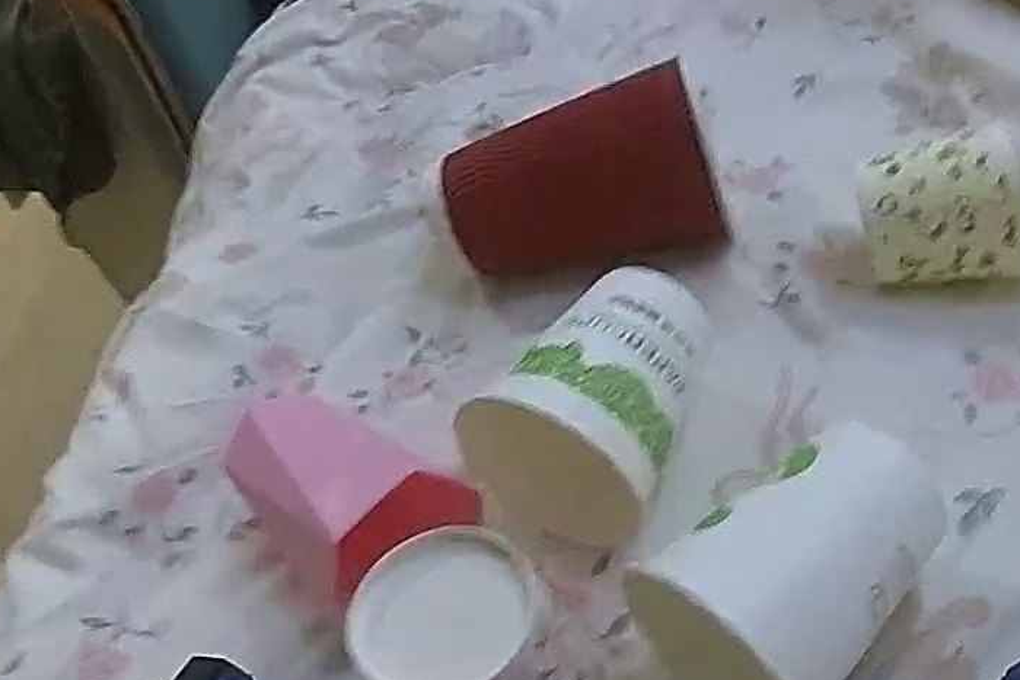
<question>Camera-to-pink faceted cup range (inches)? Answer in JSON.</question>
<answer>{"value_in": 11.2}</answer>
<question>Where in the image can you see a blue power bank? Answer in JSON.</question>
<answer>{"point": null}</answer>
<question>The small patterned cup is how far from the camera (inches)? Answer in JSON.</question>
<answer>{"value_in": 12.9}</answer>
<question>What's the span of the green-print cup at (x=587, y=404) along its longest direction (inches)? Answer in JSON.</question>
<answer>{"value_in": 3.8}</answer>
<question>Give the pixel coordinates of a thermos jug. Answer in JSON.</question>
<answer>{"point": null}</answer>
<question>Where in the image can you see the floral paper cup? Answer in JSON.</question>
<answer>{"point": [487, 677]}</answer>
